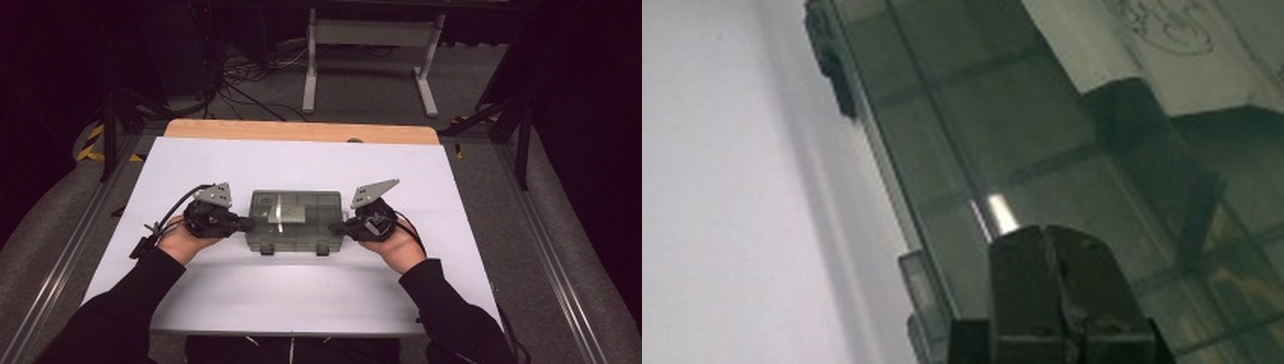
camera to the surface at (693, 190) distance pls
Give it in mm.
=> About 219 mm
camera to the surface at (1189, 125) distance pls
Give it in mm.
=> About 207 mm
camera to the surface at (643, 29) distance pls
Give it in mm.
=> About 274 mm
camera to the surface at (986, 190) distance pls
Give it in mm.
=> About 203 mm
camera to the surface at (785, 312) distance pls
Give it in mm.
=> About 187 mm
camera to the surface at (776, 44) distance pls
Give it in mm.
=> About 258 mm
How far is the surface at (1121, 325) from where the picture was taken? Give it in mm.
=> About 79 mm
